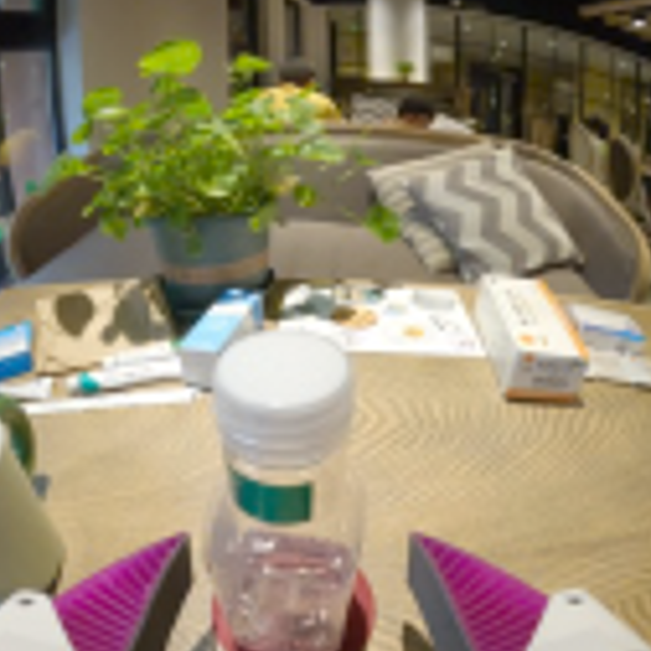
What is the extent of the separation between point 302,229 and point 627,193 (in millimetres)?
2250

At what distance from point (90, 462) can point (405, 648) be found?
0.832 ft

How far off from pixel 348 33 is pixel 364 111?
266.6cm

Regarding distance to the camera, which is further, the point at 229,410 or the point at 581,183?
the point at 581,183

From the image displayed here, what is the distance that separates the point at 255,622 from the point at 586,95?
22.147ft

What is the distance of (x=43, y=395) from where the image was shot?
354 millimetres

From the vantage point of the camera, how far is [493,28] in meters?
4.613

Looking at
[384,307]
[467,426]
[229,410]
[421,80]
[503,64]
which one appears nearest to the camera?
[229,410]

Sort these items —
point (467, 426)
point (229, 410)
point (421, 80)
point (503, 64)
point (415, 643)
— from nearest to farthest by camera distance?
1. point (229, 410)
2. point (415, 643)
3. point (467, 426)
4. point (421, 80)
5. point (503, 64)

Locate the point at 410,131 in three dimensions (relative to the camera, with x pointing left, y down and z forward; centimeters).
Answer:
(-28.3, -63.9, 136.9)

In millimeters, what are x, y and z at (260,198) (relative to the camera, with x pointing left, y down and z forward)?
(64, -131, 448)

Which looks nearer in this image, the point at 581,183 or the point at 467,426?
the point at 467,426

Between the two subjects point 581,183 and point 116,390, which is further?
point 581,183

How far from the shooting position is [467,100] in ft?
16.802

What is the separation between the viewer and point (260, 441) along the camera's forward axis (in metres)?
0.113

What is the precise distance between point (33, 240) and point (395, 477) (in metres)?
1.243

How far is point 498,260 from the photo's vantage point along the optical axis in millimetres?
1114

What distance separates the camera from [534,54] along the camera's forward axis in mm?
4676

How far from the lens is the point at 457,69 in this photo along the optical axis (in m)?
4.985

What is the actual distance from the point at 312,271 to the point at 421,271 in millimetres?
276

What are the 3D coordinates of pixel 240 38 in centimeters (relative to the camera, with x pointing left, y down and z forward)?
(71.9, -263.3, 343.8)

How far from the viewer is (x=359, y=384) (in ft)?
1.268

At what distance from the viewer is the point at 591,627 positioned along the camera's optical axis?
0.073 meters
